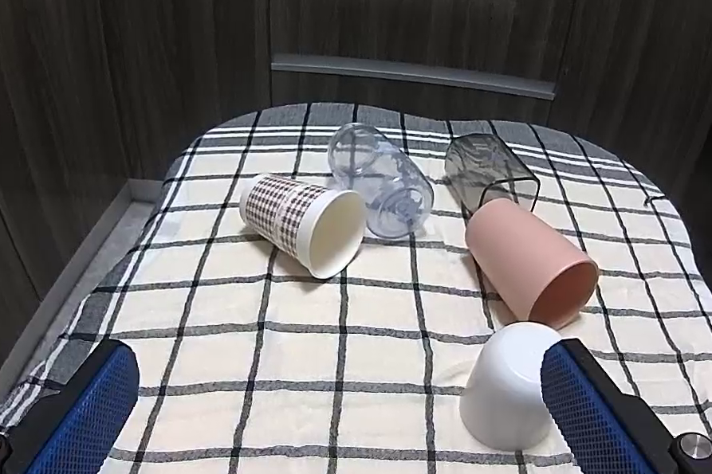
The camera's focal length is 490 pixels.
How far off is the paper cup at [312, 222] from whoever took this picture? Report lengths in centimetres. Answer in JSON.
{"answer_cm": 36}
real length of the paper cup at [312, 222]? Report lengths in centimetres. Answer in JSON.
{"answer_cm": 11}
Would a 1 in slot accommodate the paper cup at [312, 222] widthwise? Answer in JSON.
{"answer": false}
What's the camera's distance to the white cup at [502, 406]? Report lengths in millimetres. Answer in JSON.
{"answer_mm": 257}
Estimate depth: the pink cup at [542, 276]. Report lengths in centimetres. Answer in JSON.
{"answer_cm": 32}
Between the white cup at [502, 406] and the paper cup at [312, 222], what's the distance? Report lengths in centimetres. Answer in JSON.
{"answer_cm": 19}
